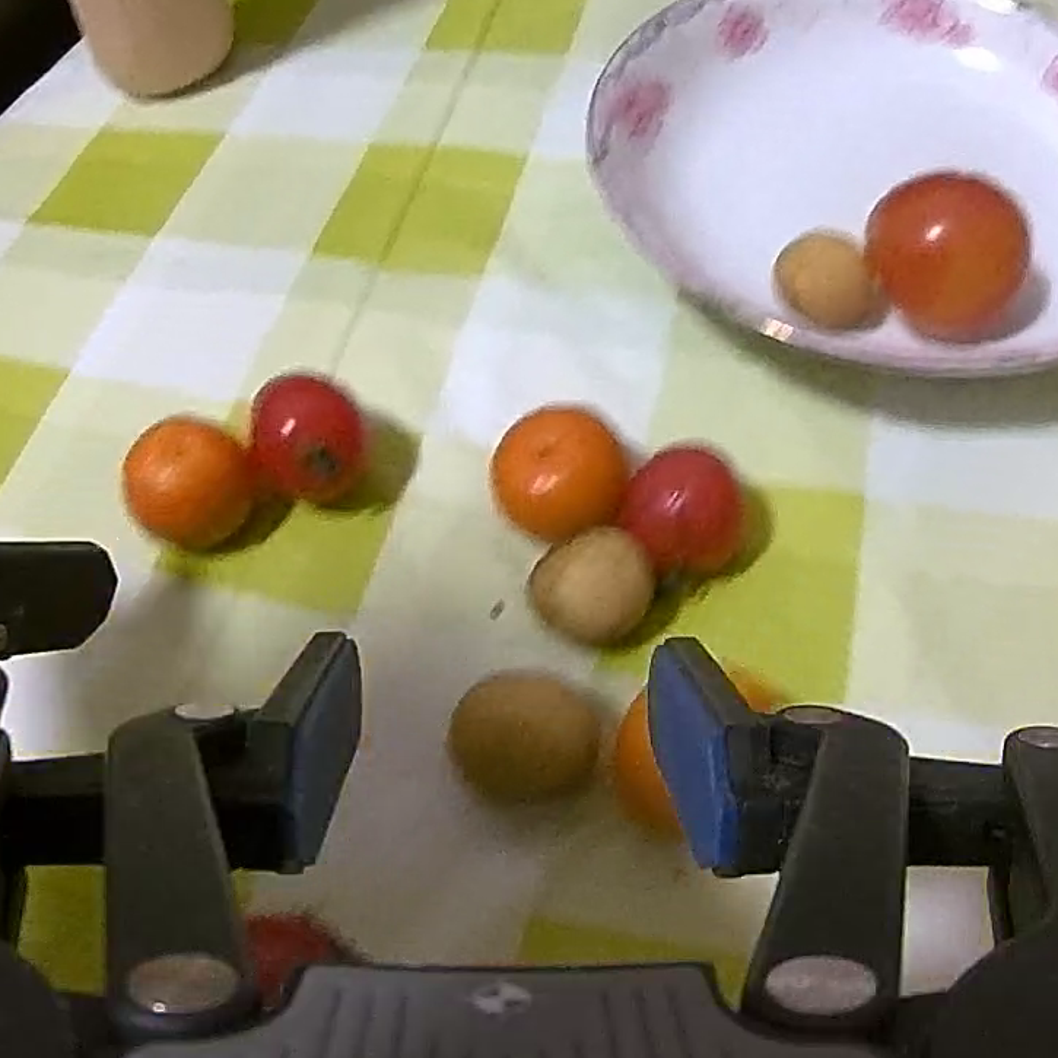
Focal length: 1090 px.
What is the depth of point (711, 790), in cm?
10.0
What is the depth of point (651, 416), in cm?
27.2
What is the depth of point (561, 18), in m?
0.387
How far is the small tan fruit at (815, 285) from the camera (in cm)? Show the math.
Real span: about 2.5 cm
Opposite edges: (774, 298), (870, 270)
Span in the image = sqrt((870 - 774)^2 + (298 - 270)^2) = 100 px
Distance = focal length * real span / span in the image = 1090 * 2.5 / 100 = 27.2 cm
